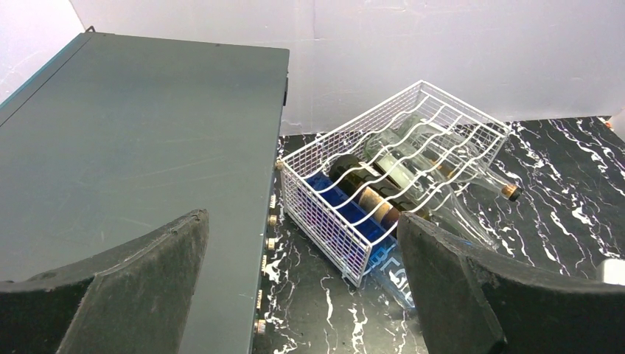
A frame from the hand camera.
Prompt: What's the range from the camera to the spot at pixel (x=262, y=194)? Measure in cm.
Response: The camera sees the spot at pixel (x=262, y=194) at a depth of 27.7 centimetres.

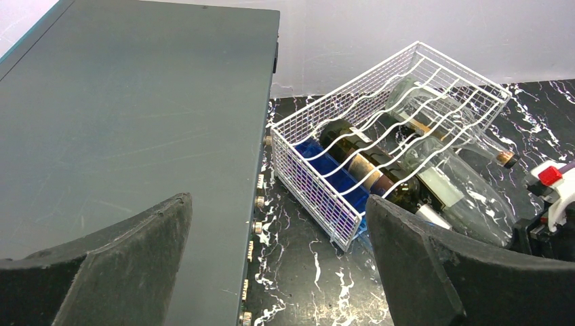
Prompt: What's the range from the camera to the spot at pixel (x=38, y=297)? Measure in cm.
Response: The camera sees the spot at pixel (x=38, y=297) at a depth of 5.6 centimetres.

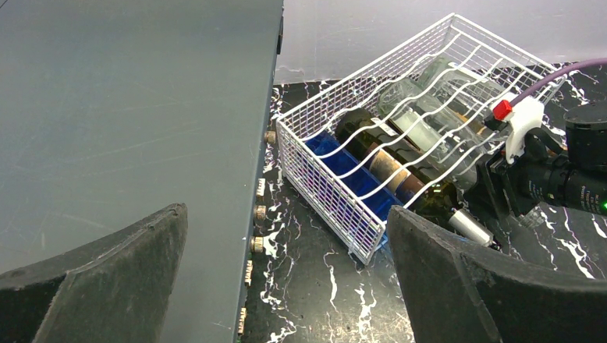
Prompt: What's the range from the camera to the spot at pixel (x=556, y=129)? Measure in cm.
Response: The camera sees the spot at pixel (x=556, y=129) at a depth of 61.9 centimetres.

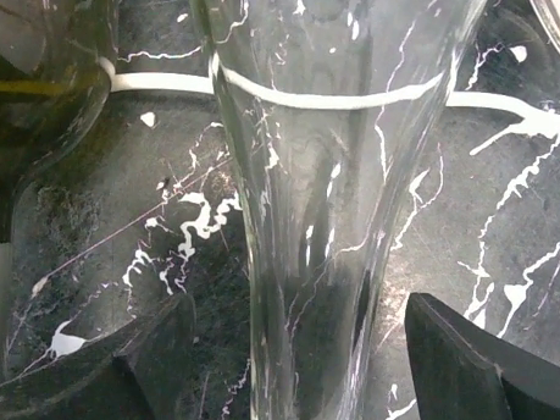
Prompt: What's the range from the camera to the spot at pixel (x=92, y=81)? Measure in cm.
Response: The camera sees the spot at pixel (x=92, y=81) at a depth of 12.3 centimetres.

